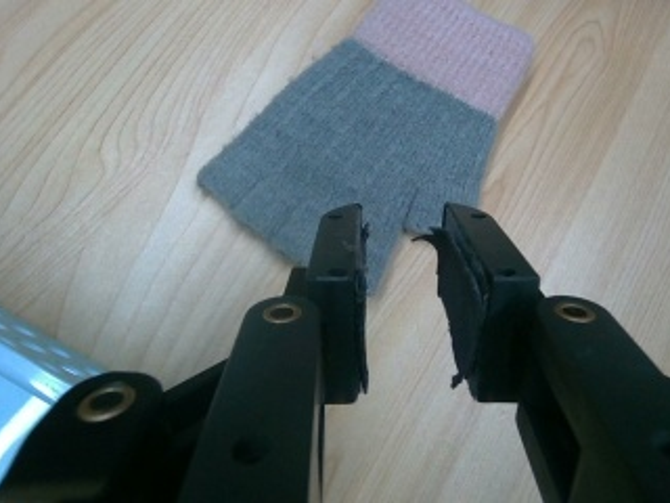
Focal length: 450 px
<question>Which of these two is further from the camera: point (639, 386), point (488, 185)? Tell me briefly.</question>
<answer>It would be point (488, 185).</answer>
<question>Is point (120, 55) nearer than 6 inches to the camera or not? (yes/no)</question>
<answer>no</answer>
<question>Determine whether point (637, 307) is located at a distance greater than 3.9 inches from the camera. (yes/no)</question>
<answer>yes</answer>
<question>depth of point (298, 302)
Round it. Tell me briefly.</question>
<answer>It's about 3 inches away.</answer>
